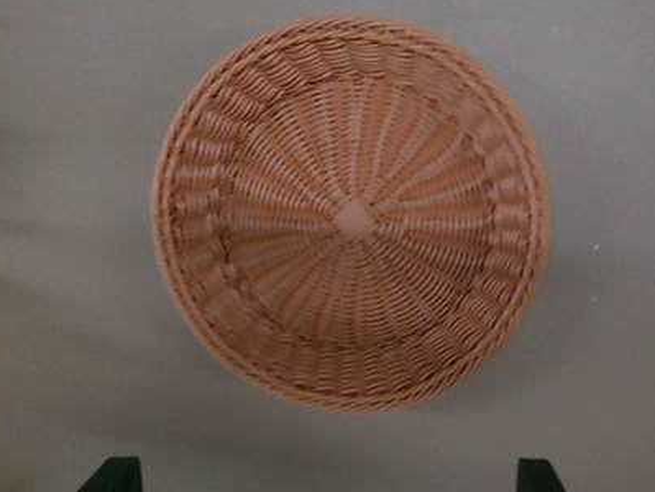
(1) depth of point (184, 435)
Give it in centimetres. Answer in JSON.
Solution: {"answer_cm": 58.6}
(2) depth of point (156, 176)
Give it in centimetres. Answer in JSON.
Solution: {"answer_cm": 48.2}
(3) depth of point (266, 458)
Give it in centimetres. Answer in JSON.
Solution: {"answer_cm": 57.8}
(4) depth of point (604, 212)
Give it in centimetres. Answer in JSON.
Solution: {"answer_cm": 49.1}
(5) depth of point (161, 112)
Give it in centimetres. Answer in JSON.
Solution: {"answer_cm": 53.2}
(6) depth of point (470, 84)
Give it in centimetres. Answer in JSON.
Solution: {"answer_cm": 43.6}
